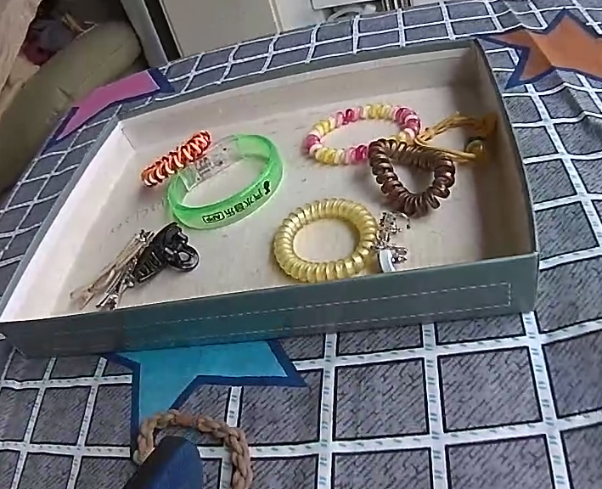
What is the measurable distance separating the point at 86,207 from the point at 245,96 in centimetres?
14.3

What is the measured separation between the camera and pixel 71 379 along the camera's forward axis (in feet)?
0.865

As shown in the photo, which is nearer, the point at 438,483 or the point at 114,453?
the point at 438,483

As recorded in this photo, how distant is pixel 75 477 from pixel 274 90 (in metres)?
0.285

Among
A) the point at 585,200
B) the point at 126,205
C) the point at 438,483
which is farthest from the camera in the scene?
the point at 126,205

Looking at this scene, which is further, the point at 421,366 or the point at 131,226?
the point at 131,226

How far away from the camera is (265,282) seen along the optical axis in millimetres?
262

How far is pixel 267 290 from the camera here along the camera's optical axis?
21.0 cm

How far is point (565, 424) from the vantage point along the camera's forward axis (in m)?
0.164

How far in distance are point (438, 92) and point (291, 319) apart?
21.0 centimetres

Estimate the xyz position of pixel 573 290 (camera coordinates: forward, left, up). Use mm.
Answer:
(200, -115, -19)

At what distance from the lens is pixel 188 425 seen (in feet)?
0.705

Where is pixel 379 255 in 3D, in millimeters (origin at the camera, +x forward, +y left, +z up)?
(238, -36, -5)

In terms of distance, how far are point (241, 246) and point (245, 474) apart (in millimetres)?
131

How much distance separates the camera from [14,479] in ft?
0.748

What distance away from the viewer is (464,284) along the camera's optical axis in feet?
0.636

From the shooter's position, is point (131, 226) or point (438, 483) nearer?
point (438, 483)

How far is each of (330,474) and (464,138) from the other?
0.210 meters

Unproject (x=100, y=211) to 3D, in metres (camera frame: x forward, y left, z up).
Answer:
(0.377, 0.154, 0.027)

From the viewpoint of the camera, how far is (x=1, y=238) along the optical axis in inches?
16.60

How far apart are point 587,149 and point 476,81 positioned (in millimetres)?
100

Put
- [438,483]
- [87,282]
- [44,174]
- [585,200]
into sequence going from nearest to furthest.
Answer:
[438,483]
[585,200]
[87,282]
[44,174]

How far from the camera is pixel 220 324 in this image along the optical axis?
0.761 feet
